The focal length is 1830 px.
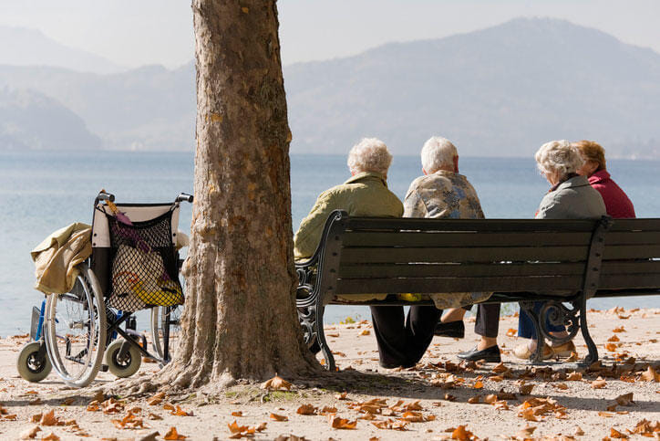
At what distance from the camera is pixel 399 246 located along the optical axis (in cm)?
1069

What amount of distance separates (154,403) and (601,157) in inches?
204

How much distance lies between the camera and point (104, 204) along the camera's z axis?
36.3ft

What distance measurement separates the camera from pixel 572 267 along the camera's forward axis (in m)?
11.9

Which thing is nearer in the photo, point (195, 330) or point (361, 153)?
point (195, 330)

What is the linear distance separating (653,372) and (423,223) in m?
1.70

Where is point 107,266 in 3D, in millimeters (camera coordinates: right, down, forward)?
(-1350, 276, 11094)

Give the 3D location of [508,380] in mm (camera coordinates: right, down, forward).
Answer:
(1059, 948, 10883)

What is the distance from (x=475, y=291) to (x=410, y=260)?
0.72m

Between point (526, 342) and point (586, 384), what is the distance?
92.7 inches

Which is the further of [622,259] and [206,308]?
[622,259]

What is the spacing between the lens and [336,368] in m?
10.6

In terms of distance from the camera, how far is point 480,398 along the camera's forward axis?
9687 millimetres

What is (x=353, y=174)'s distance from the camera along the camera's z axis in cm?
1185

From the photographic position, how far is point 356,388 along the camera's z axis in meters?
9.80

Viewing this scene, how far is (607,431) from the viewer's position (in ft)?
27.3

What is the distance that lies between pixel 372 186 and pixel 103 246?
1.74 metres

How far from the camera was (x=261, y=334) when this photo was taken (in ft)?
31.8

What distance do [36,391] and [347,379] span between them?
223 centimetres

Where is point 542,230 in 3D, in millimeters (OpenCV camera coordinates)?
(1336, 63, 11492)
